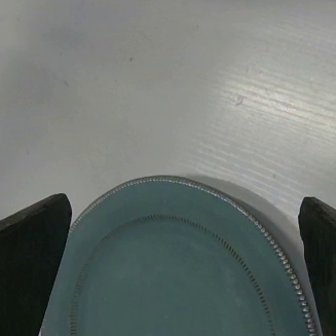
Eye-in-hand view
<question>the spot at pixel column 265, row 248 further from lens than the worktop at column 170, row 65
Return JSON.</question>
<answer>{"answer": false}</answer>
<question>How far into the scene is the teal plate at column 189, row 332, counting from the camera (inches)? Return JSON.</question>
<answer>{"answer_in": 10.7}</answer>
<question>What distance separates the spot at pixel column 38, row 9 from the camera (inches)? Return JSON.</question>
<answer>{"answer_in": 16.3}</answer>
